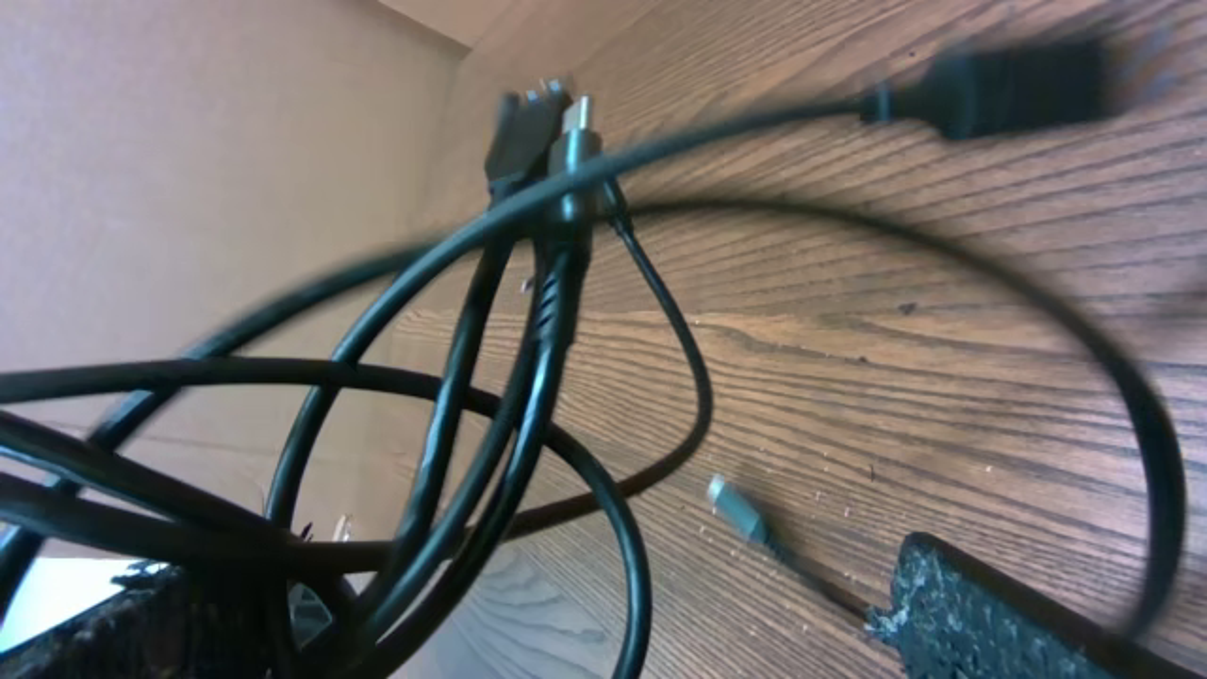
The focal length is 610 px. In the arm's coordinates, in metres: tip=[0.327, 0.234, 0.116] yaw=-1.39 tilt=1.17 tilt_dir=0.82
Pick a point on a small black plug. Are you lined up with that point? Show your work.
Small black plug: at (1032, 85)
Spot straight below the gripper: (996, 577)
Gap right in the image ≈ 0.043 m
Gap up in the image ≈ 0.136 m
Image right, in the arm's axes = (cos(yaw), sin(yaw)) = (cos(-1.39), sin(-1.39)) = (0.180, -0.984)
Image up, in the arm's axes = (-sin(yaw), cos(yaw)) = (0.984, 0.180)
Move = gap right · image right + gap up · image up = 0.043 · (0.180, -0.984) + 0.136 · (0.984, 0.180) = (0.142, -0.018) m
Goal = tip + move = (0.327, 0.234) + (0.142, -0.018) = (0.469, 0.216) m
Distance to move = √(0.142² + (-0.018)²) = 0.143 m
Lined up (within 0.02 m)? 0.143 ≥ 0.02, so no
